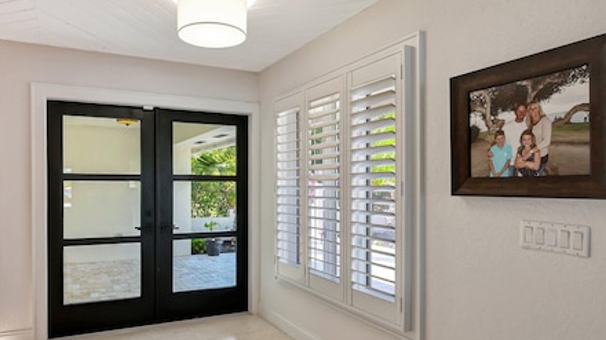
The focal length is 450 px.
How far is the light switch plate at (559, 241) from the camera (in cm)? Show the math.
Edge pixels: (519, 234), (590, 242)
Actual size ≈ 28.1 cm
Apparent size = √((590 - 519)² + (242 - 234)²) = 71 px
Depth = focal length · actual size / apparent size = 450 · 28.1 / 71 = 178.1 cm
